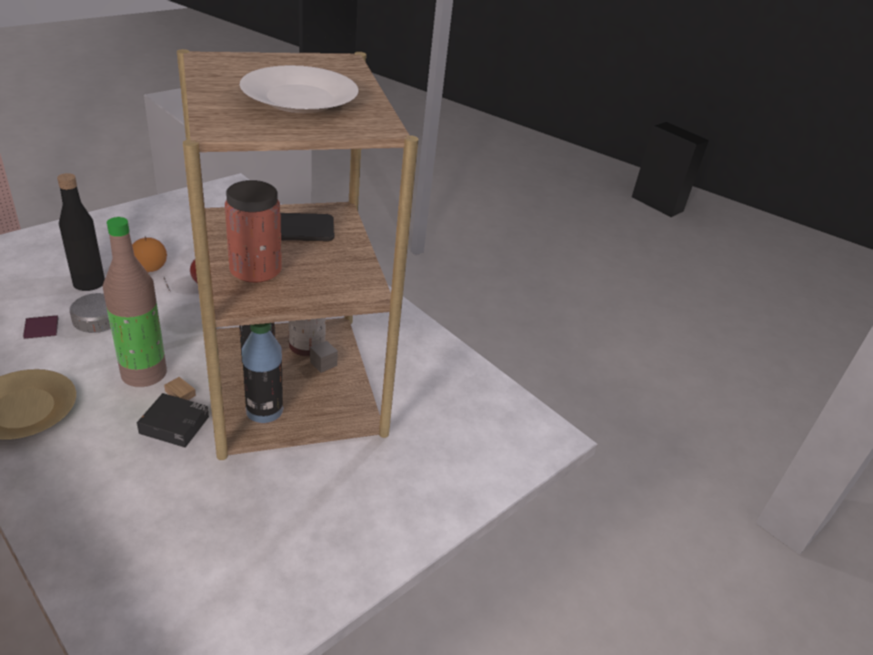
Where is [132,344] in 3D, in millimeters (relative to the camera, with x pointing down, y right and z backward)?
(27, -495, -1201)

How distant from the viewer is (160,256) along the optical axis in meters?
1.494

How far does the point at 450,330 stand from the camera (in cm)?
279.6

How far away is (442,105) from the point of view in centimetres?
459.0

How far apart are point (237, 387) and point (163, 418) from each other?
0.139 metres

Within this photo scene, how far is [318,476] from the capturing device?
114.9 cm

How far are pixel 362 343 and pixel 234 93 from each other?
574 millimetres

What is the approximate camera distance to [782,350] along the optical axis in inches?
115.24

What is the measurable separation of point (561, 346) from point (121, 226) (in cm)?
195.5

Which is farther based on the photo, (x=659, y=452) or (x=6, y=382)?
(x=659, y=452)

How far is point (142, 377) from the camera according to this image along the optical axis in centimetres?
124.6

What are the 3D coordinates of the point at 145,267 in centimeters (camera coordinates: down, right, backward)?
(-12.0, -58.6, -148.9)

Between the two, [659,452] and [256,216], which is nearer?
[256,216]

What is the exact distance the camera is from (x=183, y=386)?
4.097ft

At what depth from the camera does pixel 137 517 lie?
41.51 inches

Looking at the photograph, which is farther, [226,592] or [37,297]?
[37,297]

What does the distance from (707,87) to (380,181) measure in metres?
1.738

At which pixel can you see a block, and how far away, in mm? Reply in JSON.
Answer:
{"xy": [180, 388], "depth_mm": 1243}
